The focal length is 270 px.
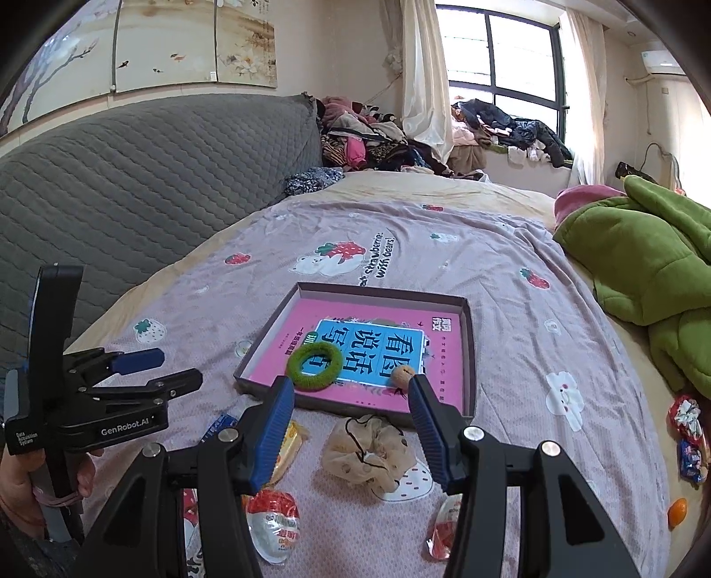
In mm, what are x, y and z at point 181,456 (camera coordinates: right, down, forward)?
(-57, 48, 68)

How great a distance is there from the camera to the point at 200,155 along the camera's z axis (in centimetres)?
76.6

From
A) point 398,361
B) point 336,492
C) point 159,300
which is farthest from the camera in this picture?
point 159,300

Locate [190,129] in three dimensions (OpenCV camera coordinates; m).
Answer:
(-0.590, -0.661, 0.698)

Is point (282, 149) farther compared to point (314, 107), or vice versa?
point (314, 107)

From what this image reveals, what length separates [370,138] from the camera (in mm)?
1670

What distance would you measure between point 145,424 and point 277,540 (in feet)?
0.445

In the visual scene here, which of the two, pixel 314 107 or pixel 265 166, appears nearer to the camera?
pixel 265 166

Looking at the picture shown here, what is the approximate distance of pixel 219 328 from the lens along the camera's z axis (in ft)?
1.447

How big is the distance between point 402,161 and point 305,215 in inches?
49.54

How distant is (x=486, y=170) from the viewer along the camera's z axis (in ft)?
7.205

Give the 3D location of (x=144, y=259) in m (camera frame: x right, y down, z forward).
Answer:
(-0.620, -0.154, 0.626)

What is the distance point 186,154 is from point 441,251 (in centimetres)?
89.6

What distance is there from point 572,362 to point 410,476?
0.313 m

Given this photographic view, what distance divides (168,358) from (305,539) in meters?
0.363

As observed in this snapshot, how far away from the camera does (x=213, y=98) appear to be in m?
0.799

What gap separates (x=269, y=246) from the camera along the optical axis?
2.266 ft

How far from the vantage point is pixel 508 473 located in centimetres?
6.5

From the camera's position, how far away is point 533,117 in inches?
80.51

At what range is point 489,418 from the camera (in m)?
0.284

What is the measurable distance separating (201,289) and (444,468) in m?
0.608

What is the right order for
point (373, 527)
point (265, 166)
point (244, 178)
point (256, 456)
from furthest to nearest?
point (265, 166) → point (244, 178) → point (373, 527) → point (256, 456)

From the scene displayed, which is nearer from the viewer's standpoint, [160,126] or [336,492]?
[336,492]
